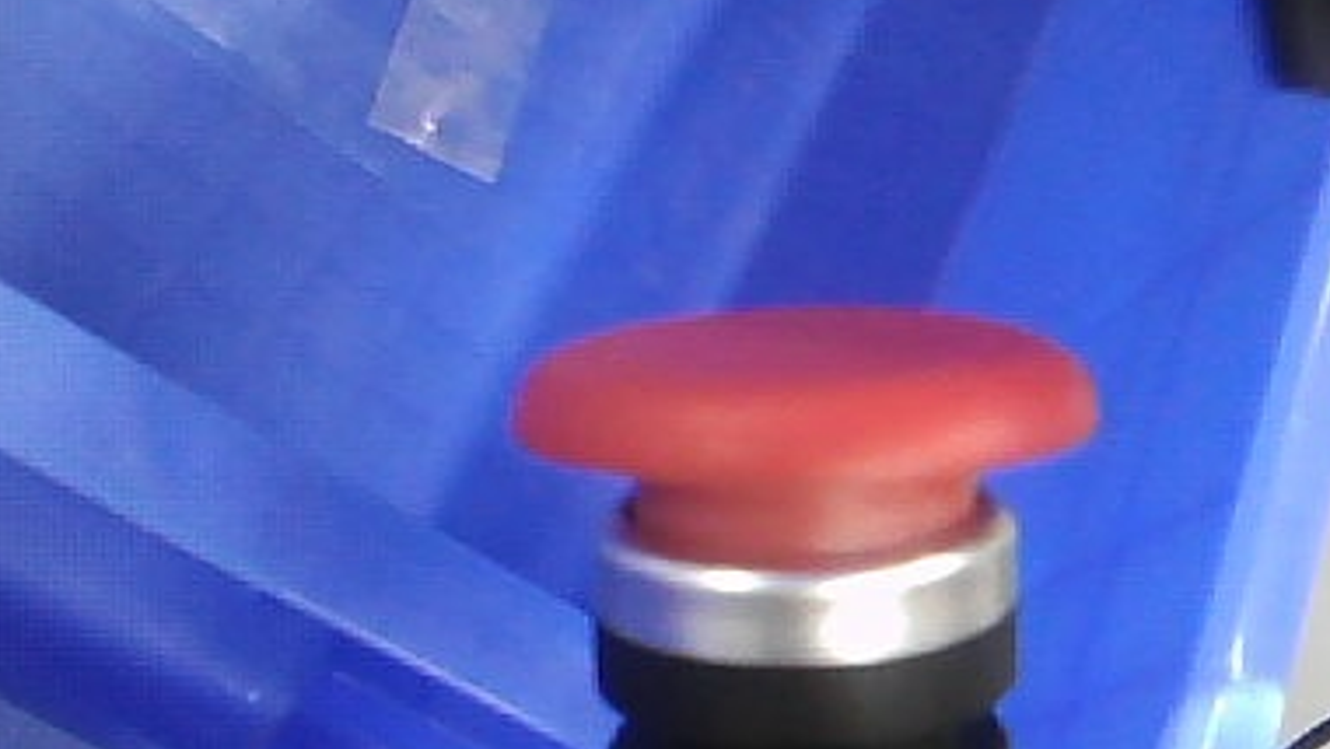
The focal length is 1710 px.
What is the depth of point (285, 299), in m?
0.357
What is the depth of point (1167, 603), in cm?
24.1
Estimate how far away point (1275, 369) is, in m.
0.252
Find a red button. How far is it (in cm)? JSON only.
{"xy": [796, 442], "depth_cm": 9.7}
